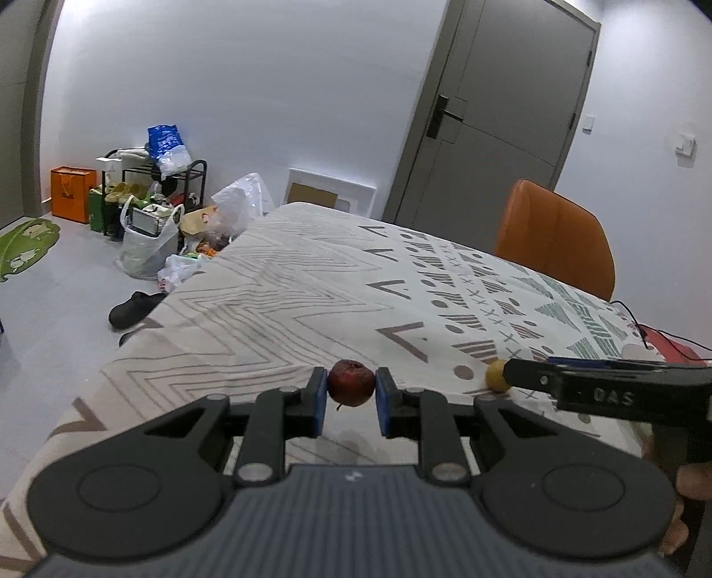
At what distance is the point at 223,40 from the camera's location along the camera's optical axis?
1241mm

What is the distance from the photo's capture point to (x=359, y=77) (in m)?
1.371

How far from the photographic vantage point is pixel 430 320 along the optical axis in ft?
0.950

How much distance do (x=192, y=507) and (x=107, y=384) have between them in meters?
0.149

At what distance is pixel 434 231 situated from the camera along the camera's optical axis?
69.05 inches

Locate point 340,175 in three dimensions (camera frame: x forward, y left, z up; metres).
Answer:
(1.630, 0.067, 0.625)

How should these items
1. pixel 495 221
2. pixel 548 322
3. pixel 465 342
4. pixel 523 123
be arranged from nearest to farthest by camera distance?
pixel 465 342
pixel 548 322
pixel 523 123
pixel 495 221

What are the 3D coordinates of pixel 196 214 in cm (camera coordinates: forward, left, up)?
(152.2, 79.8, 42.1)

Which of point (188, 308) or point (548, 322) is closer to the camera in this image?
point (188, 308)

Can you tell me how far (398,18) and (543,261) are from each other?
1.368 m

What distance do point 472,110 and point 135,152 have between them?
1793mm

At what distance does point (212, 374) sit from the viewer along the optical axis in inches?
7.14

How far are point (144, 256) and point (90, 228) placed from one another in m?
0.766

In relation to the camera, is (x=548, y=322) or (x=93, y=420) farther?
(x=548, y=322)

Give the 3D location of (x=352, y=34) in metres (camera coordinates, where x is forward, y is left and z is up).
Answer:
(1.249, 0.003, 1.287)

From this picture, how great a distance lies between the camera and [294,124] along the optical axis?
149.7cm

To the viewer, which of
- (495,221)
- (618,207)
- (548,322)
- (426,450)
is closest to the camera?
(426,450)

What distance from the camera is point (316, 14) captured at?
118.9 centimetres

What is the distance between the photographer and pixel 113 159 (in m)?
1.328

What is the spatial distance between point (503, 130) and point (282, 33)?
124.7cm

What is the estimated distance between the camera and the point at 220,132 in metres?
1.510

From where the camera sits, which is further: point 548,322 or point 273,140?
point 273,140

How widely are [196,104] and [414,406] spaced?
191.0 centimetres
